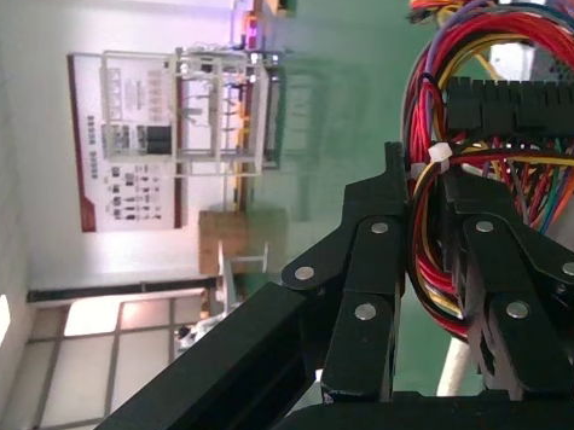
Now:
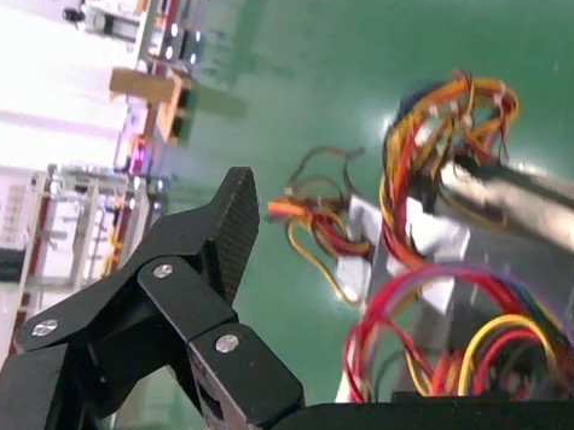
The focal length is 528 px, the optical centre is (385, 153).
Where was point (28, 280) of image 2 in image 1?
[178, 152]
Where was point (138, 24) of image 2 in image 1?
out of view
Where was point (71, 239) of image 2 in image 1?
[206, 115]
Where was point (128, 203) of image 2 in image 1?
[249, 78]
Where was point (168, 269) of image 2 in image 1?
on the gripper
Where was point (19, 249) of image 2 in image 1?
[166, 126]
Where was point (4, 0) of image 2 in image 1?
out of view
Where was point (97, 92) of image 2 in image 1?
out of view
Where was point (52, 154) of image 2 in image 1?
[176, 36]
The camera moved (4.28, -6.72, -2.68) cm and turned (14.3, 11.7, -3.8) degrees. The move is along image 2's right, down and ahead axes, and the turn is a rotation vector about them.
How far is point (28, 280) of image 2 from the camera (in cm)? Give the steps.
In image 1: (178, 152)
Lens distortion: small
With the camera's turn undone = (178, 152) rotated by (-14.3, -11.7, 3.8) degrees = (27, 275)
Parallax in y = 275 - 280 = -5 px, too small to triangulate
Depth ≈ 534.8 cm
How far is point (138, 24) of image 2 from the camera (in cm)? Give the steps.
In image 1: out of view, so can't triangulate
Depth ≈ 559.3 cm
